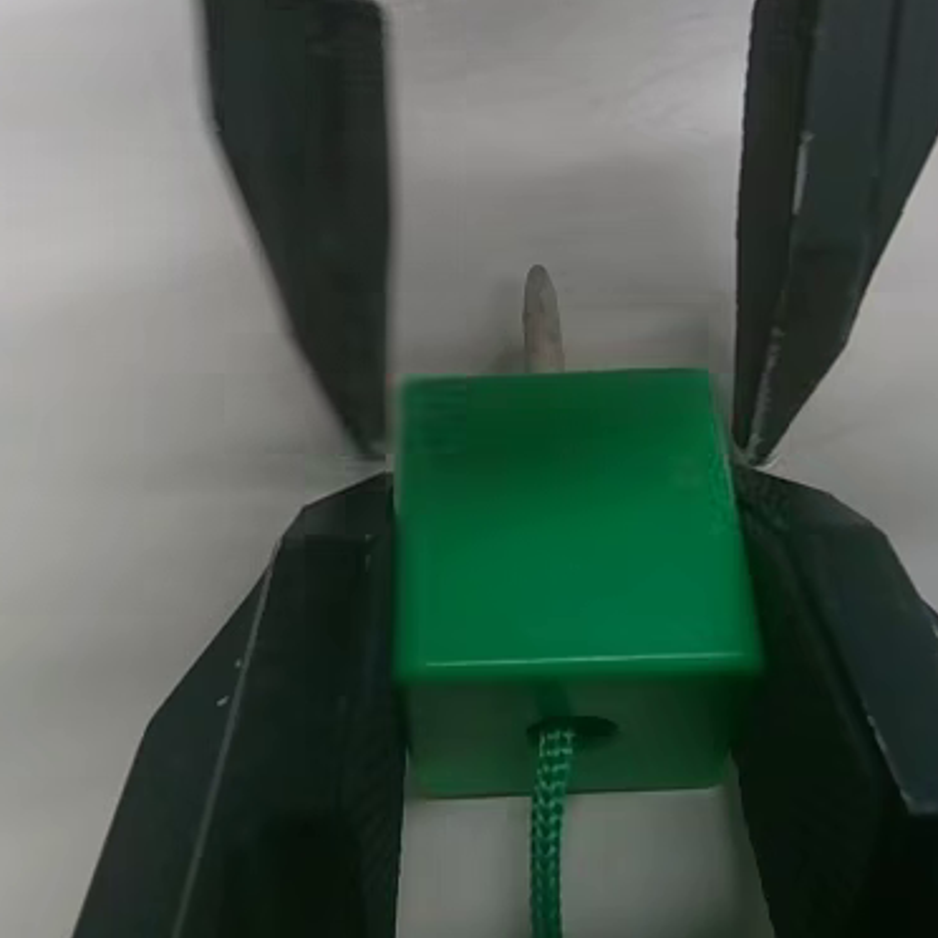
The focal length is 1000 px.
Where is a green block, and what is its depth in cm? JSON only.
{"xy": [571, 566], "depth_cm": 7.5}
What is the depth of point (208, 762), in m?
0.062
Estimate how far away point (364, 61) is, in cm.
9.0
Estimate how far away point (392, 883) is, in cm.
7.2
